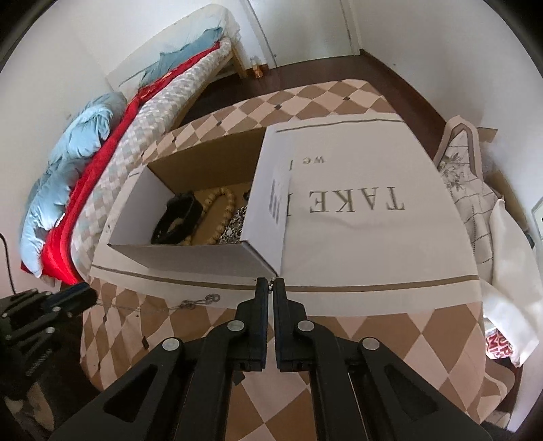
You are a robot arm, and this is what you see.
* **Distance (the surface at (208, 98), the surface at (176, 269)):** 81.5 inches
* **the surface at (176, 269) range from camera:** 8.3 inches
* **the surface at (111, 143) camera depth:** 19.9 inches
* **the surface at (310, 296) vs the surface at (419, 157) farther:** the surface at (419, 157)
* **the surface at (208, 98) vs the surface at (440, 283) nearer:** the surface at (440, 283)
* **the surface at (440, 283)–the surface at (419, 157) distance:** 5.9 inches
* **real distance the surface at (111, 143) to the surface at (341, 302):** 30.3 inches
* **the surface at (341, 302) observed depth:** 6.1 inches
